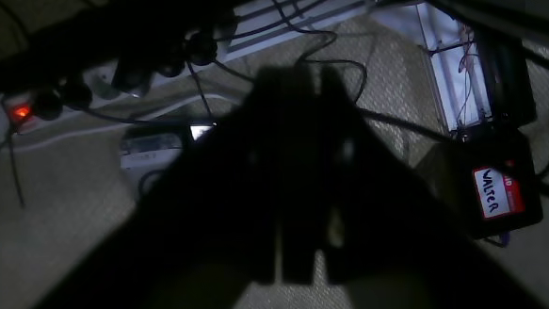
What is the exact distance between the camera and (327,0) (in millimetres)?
603

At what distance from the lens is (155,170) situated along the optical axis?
733 mm

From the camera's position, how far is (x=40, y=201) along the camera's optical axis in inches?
30.67

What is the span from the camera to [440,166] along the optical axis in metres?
0.703

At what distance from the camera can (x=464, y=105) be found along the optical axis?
641 millimetres

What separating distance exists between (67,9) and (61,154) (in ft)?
0.673

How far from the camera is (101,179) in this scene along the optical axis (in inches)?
29.94

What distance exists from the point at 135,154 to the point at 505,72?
499mm

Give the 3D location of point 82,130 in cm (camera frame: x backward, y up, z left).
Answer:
(-72.2, 3.4, 26.6)

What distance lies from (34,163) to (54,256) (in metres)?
0.157

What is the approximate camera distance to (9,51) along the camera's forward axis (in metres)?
0.724

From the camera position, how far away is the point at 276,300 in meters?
0.846

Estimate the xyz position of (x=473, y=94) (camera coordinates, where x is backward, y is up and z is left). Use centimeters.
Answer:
(-63.4, 7.6, -25.2)

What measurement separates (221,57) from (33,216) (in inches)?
15.82

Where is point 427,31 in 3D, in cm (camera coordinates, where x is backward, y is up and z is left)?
(-61.5, 15.1, -18.9)

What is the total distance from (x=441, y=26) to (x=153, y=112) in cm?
39.6

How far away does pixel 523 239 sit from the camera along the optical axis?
0.765 m

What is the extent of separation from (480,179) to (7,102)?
0.604 m
